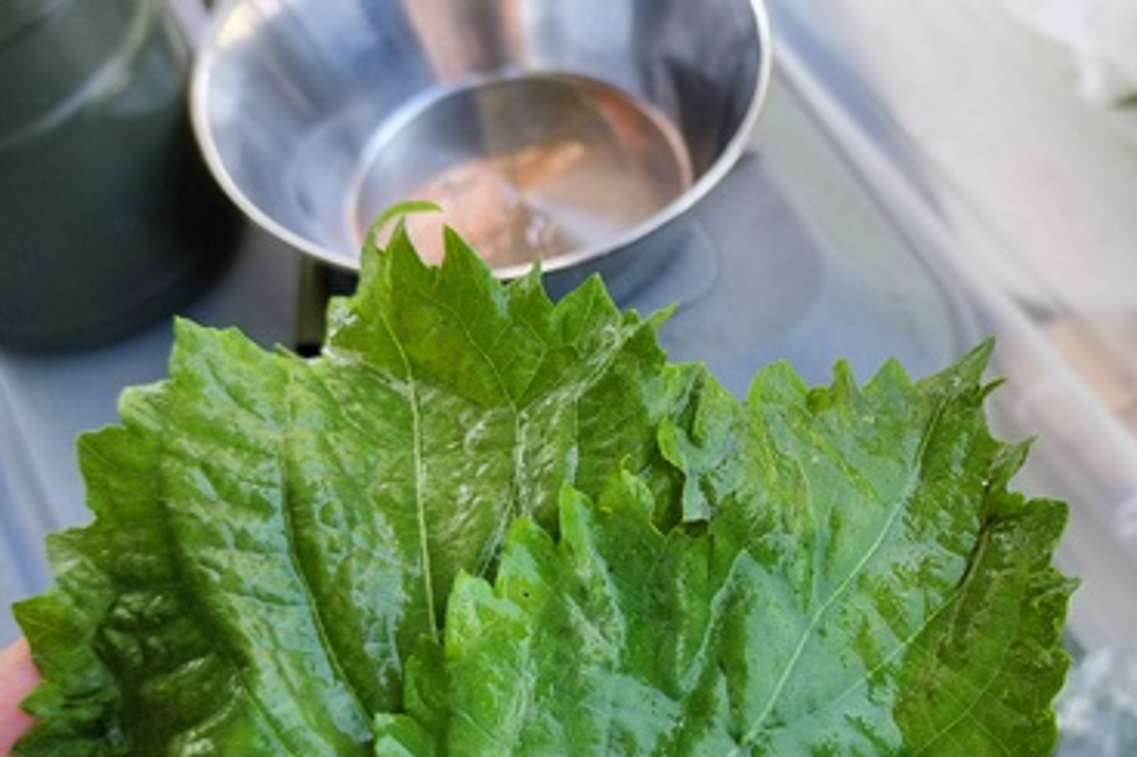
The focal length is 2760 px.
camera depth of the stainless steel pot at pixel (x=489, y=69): 57.4 centimeters
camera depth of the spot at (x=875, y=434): 40.7 centimeters
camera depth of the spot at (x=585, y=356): 41.2 centimeters
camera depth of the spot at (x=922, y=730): 40.7 centimeters
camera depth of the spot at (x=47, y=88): 48.0 centimeters
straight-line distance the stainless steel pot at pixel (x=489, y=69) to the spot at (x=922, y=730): 22.8 centimeters
